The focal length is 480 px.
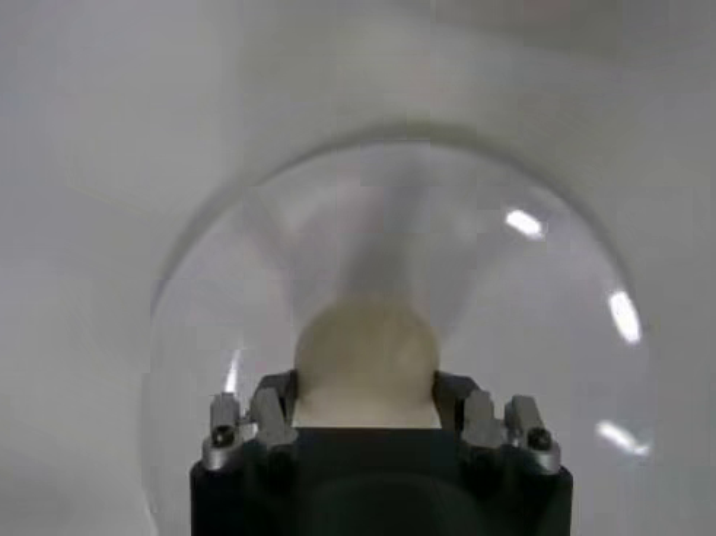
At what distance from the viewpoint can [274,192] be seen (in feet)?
1.035

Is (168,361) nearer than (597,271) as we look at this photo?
Yes

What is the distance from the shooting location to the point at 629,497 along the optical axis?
0.364 metres

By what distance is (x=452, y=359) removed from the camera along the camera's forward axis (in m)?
0.337

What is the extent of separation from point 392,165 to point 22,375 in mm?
278

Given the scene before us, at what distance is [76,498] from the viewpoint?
0.990ft

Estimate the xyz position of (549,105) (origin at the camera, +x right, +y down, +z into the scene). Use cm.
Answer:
(14.0, -11.9, 35.3)

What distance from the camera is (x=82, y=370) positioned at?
30.3 centimetres

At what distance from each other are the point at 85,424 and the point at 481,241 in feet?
0.948

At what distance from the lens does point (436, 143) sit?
33.9 centimetres

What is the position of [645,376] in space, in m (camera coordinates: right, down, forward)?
(0.217, 0.082, 0.365)

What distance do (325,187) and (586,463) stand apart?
278mm

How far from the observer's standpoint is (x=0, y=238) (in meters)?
0.297

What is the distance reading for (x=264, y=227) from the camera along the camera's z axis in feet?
1.004

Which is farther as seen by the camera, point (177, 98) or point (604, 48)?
point (604, 48)

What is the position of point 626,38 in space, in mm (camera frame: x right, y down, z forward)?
(202, -172, 363)

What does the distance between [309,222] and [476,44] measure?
0.178m

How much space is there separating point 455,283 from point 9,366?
11.69 inches

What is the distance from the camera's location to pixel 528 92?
350 millimetres
